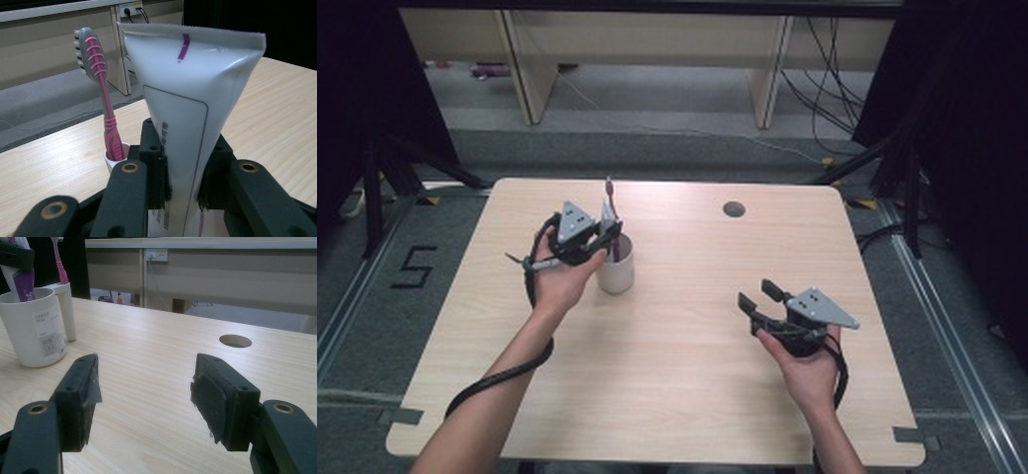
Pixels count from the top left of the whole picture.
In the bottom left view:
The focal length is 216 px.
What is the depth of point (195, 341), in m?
0.360
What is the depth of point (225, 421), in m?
0.075
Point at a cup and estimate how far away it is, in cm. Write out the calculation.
Position in the image: (37, 328)
Opposite edges: (26, 301), (52, 364)
Span in the image = √((52 - 26)² + (364 - 301)²) = 68 px
True span ≈ 9.4 cm
Distance from the camera = focal length × true span / span in the image = 216 × 9.4 / 68 = 29.9 cm
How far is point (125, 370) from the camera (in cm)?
29.3
